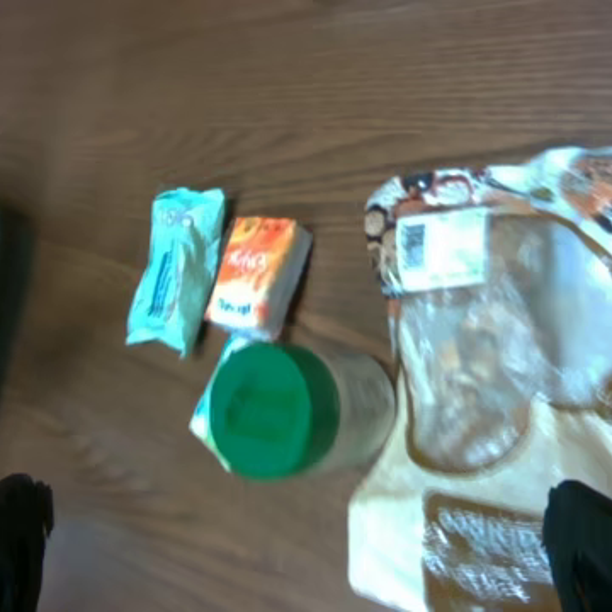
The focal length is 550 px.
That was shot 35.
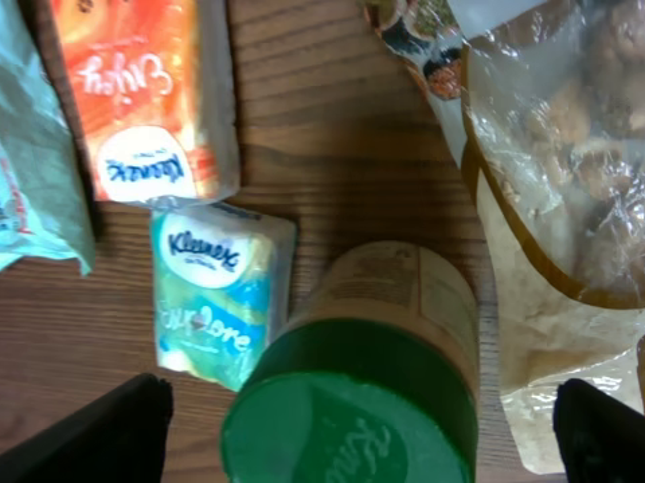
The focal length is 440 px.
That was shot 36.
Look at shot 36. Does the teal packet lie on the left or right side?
left
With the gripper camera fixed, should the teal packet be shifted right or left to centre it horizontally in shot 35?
right
